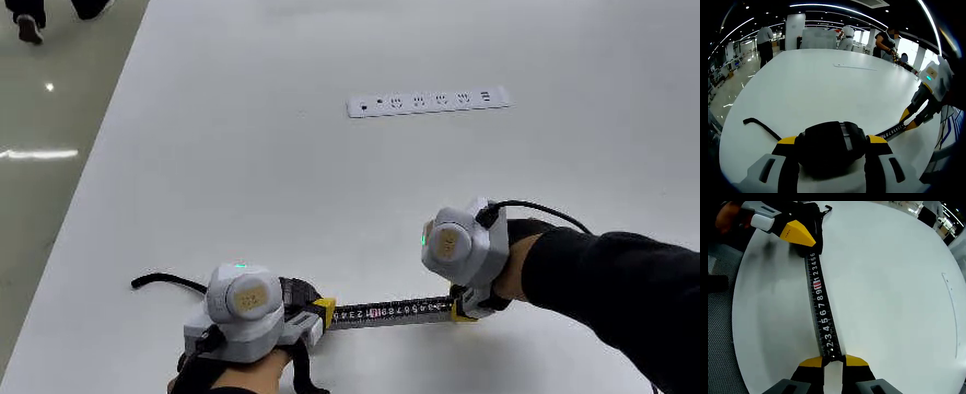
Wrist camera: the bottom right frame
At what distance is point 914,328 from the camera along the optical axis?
141 mm

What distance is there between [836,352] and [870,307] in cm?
8.2

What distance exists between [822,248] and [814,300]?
0.09 m

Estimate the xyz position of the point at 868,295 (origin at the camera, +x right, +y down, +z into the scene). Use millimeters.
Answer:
(49, -3, 153)

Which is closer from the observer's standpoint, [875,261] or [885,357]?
[885,357]

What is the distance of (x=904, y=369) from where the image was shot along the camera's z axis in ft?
0.39

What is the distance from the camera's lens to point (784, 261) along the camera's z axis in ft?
0.55

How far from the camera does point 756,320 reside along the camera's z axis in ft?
0.43

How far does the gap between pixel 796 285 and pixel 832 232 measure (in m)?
0.14

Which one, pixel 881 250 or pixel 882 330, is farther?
pixel 881 250

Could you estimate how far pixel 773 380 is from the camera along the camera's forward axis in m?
0.10

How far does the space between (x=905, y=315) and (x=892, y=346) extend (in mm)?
58

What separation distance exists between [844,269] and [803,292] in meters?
0.07

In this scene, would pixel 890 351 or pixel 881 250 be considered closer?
pixel 890 351

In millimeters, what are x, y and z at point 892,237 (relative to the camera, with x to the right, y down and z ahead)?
(146, -162, 209)

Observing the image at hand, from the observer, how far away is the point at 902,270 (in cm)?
17.5

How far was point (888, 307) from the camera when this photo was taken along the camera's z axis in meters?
0.15

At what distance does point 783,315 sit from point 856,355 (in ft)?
0.39

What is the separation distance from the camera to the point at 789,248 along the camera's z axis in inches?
6.97

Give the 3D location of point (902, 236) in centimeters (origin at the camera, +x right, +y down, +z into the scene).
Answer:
(19.3, -18.4, 21.9)

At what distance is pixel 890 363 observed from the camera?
0.399 feet
